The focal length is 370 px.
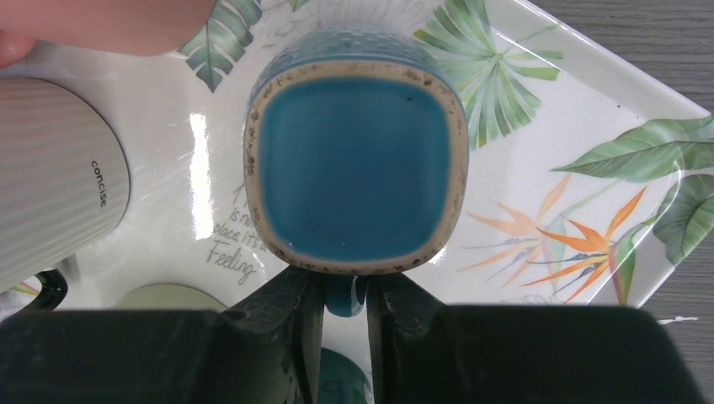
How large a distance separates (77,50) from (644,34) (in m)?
0.268

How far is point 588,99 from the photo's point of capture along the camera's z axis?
176 mm

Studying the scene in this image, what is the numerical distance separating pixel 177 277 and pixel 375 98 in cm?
18.2

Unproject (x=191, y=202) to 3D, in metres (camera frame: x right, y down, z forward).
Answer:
(-0.087, -0.002, 0.195)

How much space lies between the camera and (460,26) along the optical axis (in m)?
0.165

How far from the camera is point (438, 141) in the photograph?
83mm

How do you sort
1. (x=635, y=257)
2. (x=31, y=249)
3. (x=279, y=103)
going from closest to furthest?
(x=279, y=103) < (x=31, y=249) < (x=635, y=257)

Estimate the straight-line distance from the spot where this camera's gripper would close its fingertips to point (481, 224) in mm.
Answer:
88

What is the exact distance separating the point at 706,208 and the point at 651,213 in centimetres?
2.1

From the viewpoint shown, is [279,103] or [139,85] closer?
[279,103]

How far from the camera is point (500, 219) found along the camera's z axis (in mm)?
197

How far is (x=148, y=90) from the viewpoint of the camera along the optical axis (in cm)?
17.6

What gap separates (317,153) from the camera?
8.3 cm

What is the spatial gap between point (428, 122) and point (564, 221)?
15.4 cm

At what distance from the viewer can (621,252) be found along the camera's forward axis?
0.669ft

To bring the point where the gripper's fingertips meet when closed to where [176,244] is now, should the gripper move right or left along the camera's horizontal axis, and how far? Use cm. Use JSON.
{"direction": "left", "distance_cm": 9.6}

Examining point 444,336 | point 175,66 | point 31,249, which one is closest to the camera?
point 444,336

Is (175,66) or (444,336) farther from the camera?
(175,66)

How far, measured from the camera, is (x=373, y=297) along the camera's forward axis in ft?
0.322

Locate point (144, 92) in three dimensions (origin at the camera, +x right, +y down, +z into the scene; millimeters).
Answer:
(-102, -56, 177)

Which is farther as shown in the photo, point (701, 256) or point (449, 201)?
point (701, 256)

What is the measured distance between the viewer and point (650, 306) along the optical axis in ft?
0.721

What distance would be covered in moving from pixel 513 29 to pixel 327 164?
0.433 feet

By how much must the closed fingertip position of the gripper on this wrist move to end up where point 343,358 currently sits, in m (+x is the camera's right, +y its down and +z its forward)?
(-0.003, 0.077, 0.077)

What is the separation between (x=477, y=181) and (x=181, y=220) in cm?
16.1

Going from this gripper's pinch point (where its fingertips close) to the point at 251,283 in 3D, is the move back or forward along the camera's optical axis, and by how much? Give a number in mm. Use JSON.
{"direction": "forward", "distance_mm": 63}

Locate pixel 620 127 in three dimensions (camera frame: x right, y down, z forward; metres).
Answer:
(0.134, -0.040, 0.180)
